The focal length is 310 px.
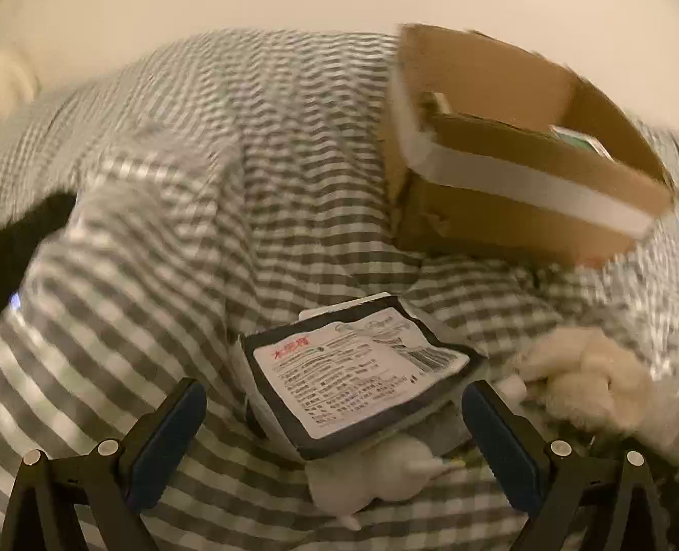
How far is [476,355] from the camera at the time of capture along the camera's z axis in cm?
15.1

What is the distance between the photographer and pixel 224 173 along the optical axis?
0.242 meters

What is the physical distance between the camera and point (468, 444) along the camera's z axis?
0.143m

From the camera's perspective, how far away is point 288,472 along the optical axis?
14.2cm

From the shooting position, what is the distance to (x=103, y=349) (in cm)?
9.9

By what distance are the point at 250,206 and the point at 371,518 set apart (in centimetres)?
27.0

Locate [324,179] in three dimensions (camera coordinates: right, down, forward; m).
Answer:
(-0.015, -0.095, 0.300)

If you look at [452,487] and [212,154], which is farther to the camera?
[212,154]

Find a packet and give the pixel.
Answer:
[360,376]

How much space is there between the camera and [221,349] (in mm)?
168

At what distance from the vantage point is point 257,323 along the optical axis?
0.196 meters

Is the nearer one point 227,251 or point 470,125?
point 470,125

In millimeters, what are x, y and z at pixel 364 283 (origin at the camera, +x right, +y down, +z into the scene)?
(20, 6, 250)

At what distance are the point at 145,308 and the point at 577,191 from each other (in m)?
0.274

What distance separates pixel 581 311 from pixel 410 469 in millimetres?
210

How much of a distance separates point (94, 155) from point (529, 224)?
493 millimetres

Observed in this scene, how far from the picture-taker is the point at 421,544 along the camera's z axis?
0.104 metres

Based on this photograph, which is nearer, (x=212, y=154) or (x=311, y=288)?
(x=311, y=288)
